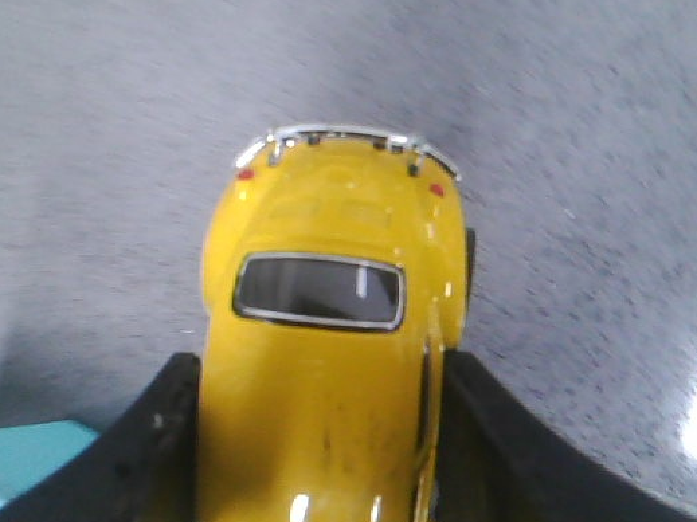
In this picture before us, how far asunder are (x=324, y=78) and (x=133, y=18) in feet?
0.37

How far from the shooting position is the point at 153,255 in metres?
0.33

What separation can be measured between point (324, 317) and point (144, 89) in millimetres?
281

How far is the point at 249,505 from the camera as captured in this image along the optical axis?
9.2cm

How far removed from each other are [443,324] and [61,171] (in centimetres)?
29.5

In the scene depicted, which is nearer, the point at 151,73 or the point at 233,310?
the point at 233,310

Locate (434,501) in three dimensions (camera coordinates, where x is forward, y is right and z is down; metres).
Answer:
(0.111, 0.014, 0.039)

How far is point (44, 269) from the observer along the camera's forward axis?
35.1cm

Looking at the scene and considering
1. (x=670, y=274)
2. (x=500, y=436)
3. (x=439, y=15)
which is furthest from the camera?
(x=439, y=15)

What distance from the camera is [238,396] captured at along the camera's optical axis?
0.309ft

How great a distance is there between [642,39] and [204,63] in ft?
0.65

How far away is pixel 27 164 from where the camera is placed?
1.178 ft

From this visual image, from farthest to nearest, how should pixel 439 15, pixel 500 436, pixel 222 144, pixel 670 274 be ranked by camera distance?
pixel 222 144 > pixel 439 15 > pixel 670 274 > pixel 500 436

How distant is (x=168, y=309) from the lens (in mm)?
327

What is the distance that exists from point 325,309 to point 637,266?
0.677 feet

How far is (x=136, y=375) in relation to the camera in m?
0.33

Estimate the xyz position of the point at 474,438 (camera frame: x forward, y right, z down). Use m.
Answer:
(0.090, 0.017, 0.024)

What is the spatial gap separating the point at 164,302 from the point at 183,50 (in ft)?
0.42

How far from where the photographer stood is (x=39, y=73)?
0.36 m

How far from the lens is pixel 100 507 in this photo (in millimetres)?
66

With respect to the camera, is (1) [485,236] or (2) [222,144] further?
(2) [222,144]

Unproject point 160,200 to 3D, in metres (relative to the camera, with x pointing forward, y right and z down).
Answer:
(0.333, -0.096, -0.031)
